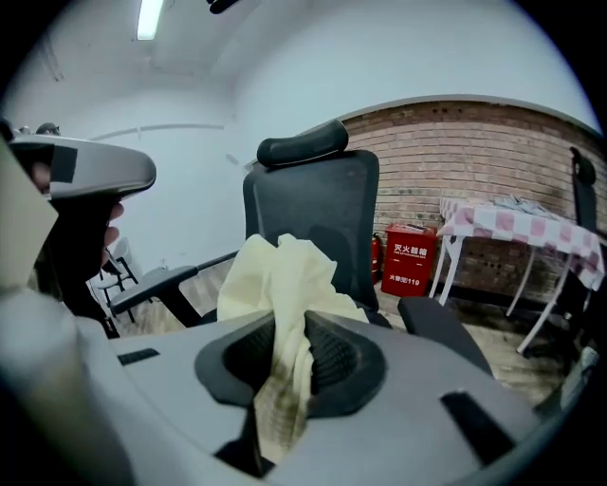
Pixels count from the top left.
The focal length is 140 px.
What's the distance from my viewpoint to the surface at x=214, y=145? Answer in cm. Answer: 159.8 cm.
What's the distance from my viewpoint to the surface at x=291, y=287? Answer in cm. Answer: 11.2 cm.
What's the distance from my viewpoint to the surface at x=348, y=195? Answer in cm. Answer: 40.3 cm.
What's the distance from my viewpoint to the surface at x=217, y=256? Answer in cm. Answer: 196.2 cm.
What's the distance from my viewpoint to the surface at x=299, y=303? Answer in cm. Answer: 10.8 cm.
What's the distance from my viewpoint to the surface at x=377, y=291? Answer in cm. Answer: 100.7 cm.
